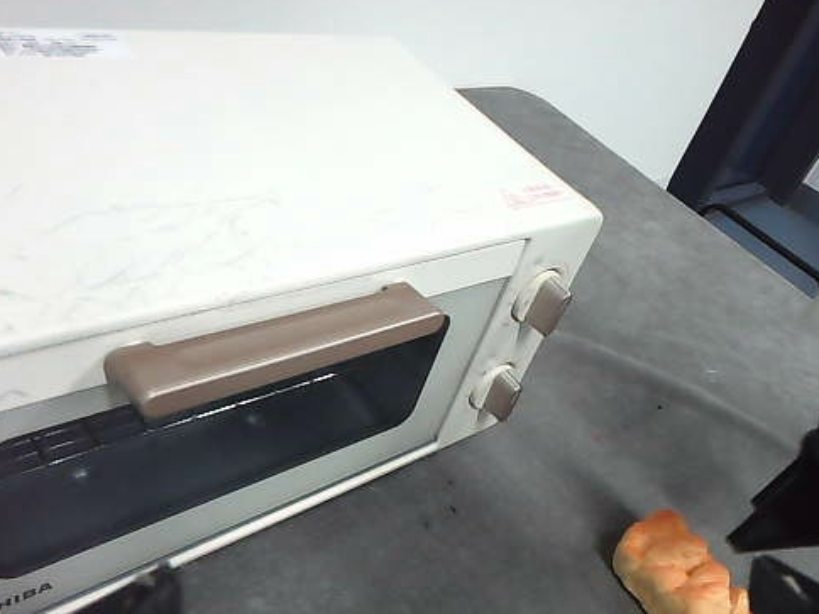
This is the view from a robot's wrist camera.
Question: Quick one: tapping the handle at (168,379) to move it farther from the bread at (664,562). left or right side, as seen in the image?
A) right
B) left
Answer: A

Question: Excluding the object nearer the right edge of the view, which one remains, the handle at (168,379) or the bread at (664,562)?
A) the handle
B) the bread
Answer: A

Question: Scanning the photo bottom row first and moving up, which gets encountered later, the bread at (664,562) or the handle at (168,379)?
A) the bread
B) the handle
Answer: B

